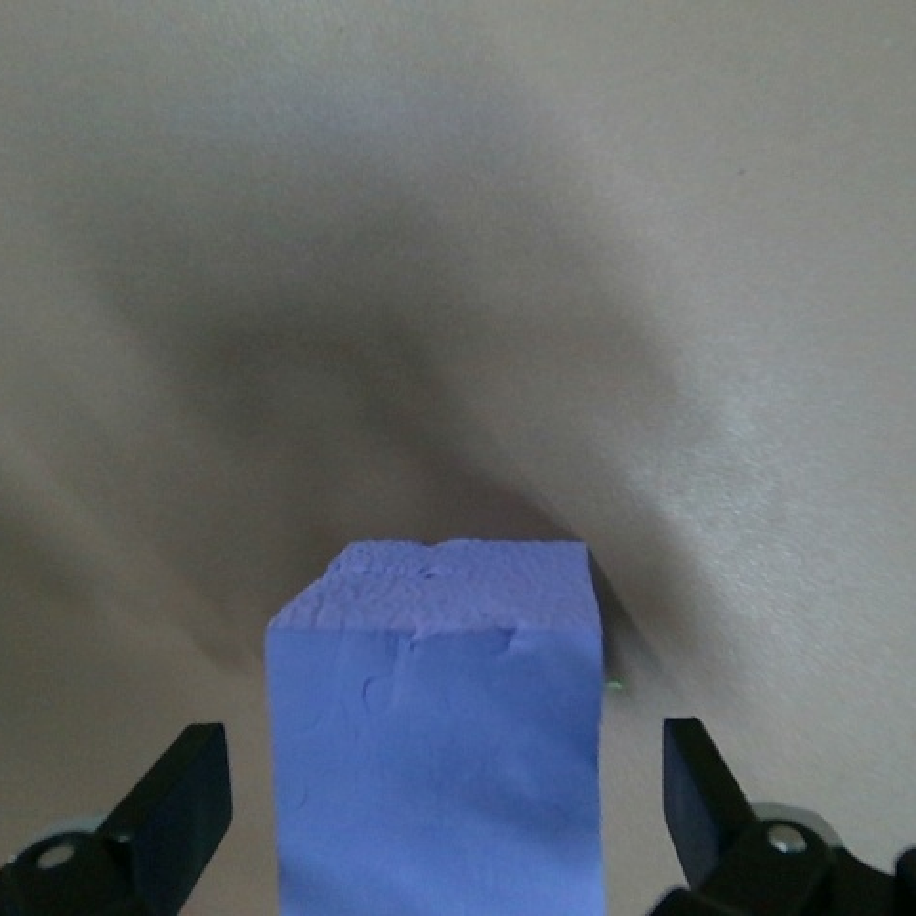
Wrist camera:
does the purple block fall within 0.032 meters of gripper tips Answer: No.
